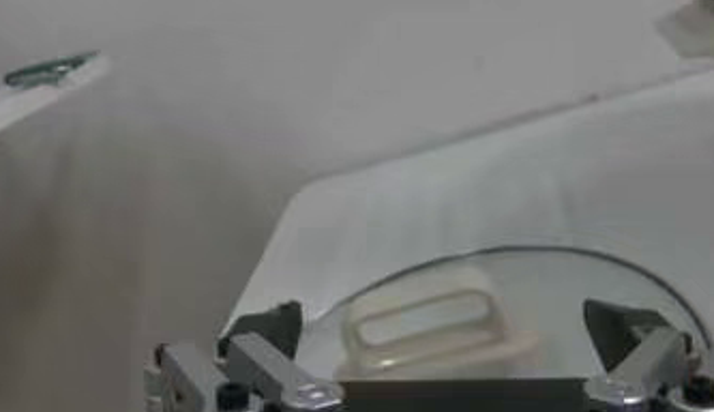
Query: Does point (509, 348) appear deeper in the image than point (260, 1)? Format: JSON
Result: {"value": false}
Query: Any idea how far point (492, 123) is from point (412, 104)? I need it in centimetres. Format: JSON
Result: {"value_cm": 8.8}
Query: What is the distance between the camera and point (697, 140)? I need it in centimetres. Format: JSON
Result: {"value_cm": 56.1}
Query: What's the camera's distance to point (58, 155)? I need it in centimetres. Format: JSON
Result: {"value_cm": 85.0}
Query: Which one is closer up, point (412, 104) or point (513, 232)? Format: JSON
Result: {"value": "point (513, 232)"}
